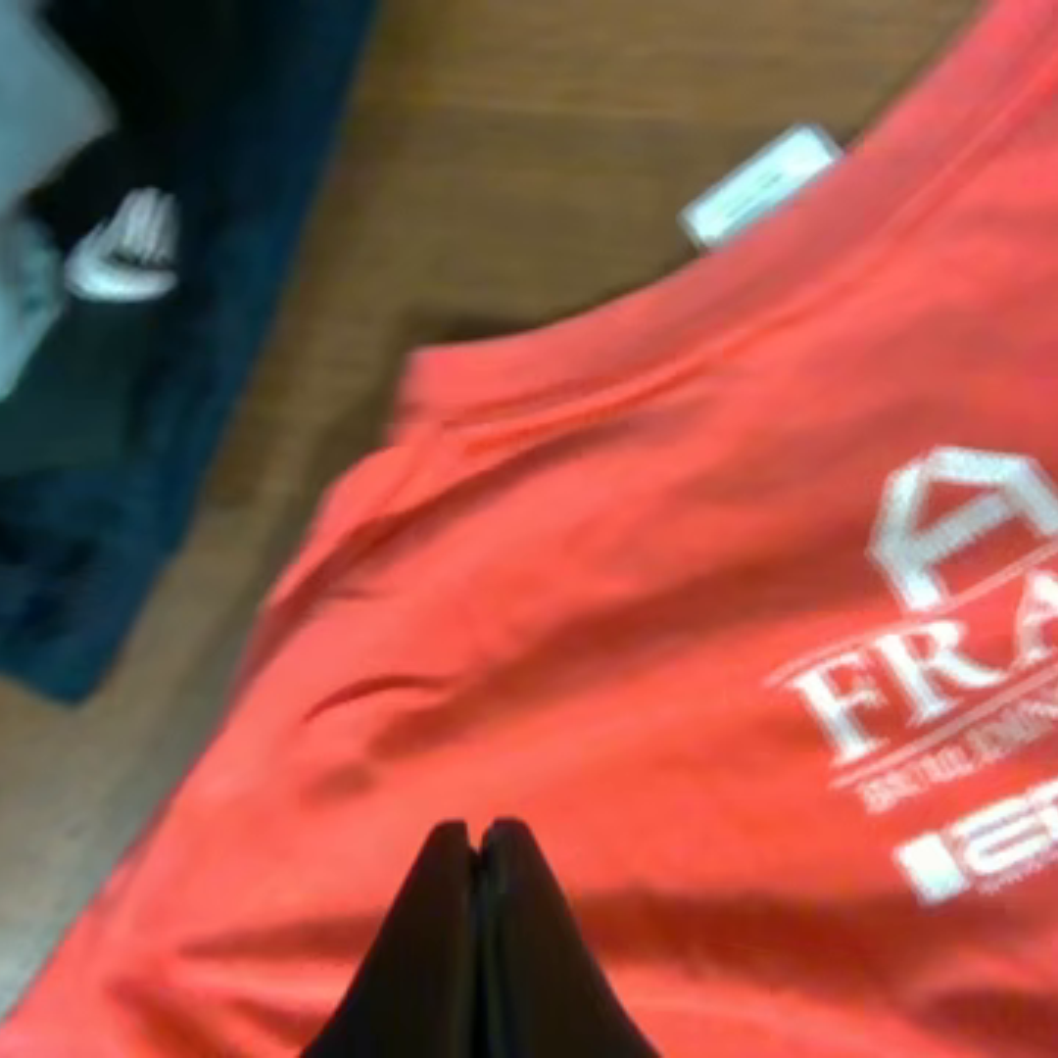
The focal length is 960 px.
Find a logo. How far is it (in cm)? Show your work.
Location: (119, 268)
Edges: (77, 245), (174, 245)
Size in the image = 174 − 77 = 97 px
Physical size ≈ 2.0 cm
Depth = focal length × physical size / size in the image = 960 × 2.0 / 97 = 19.8 cm
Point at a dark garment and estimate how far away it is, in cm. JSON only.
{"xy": [39, 545], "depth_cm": 24.0}
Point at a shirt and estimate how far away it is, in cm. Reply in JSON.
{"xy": [856, 574], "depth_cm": 21.7}
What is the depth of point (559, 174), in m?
0.23
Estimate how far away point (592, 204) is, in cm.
22.8
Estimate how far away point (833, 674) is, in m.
0.22
